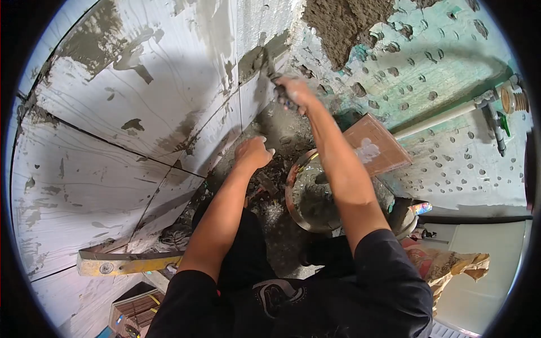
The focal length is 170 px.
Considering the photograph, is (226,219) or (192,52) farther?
(226,219)

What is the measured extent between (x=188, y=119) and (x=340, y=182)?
0.317 meters

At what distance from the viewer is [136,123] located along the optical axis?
0.569ft

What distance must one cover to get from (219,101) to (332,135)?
258mm

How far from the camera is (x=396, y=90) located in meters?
0.351

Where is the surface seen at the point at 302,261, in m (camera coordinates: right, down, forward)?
(0.141, 0.414, 0.710)

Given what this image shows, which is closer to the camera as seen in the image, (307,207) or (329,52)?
(329,52)

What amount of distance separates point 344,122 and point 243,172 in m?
0.506

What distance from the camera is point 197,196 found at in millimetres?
702

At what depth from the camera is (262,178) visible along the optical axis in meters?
0.695

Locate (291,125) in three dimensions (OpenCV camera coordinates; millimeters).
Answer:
(92, -213, 795)

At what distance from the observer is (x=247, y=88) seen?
451mm

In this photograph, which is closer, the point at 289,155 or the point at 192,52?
the point at 192,52

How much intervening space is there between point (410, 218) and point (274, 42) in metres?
0.996

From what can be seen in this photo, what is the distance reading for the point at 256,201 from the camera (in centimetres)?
71.8

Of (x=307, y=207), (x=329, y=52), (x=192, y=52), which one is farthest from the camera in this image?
(x=307, y=207)

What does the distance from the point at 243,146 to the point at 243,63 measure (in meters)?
0.213

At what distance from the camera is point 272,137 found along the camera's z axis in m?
0.778

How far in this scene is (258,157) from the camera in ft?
1.275

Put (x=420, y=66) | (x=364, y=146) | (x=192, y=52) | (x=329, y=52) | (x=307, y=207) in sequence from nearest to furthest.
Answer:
1. (x=192, y=52)
2. (x=420, y=66)
3. (x=329, y=52)
4. (x=364, y=146)
5. (x=307, y=207)

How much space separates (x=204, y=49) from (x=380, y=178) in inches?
37.14

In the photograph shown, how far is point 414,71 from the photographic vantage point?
0.260 m

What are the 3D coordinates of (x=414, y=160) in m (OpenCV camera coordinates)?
(0.555, -0.043, 0.508)
